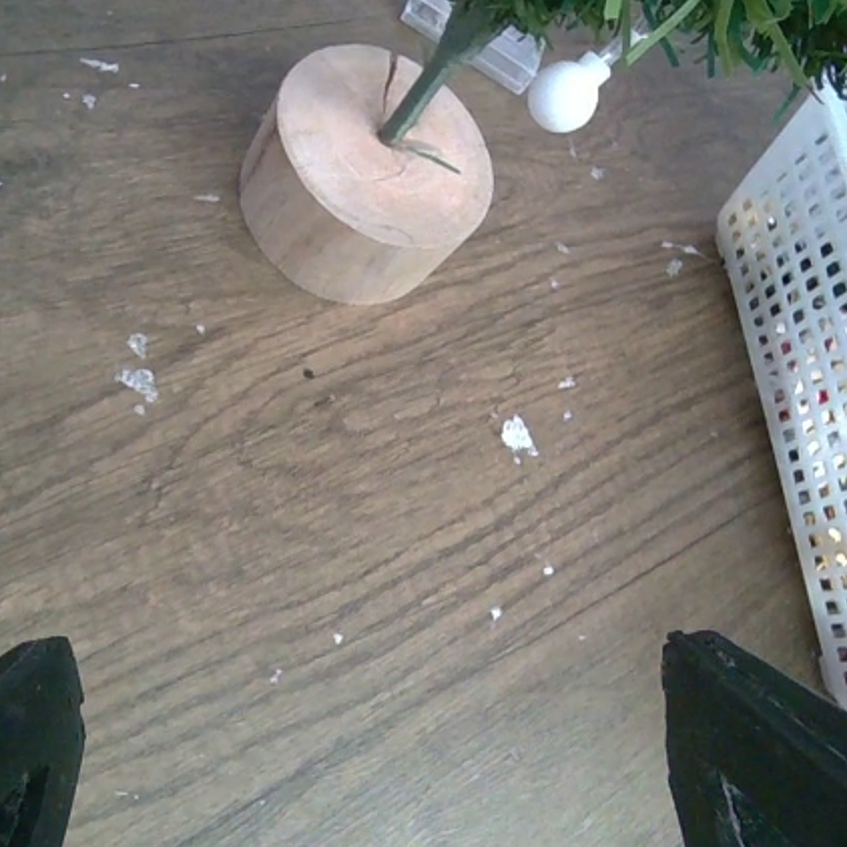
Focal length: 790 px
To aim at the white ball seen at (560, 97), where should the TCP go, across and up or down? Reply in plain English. Translate 0.043 metres right and 0.059 metres up.
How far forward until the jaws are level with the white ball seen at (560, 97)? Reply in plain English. The white ball seen at (560, 97): 0.114 metres.
